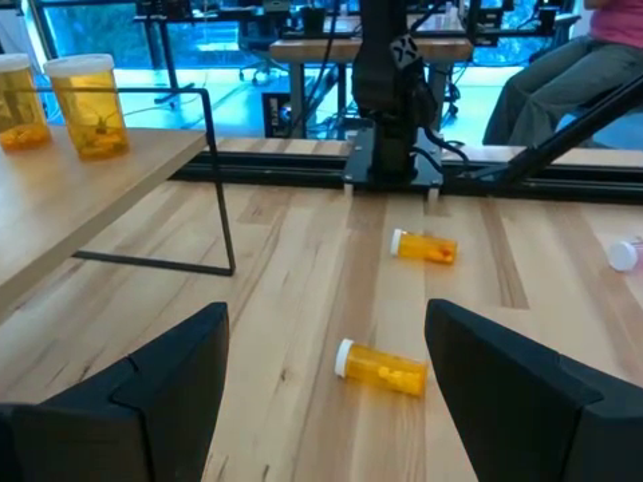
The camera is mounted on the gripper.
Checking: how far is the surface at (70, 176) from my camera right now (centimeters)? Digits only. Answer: 27.7
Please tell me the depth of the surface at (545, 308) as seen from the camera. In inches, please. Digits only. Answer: 15.3
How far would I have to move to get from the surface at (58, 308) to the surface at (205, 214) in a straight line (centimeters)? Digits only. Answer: 20.7
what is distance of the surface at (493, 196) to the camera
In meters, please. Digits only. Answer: 0.572
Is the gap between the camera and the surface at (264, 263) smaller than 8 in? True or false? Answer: false
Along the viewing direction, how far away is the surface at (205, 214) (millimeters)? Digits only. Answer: 541
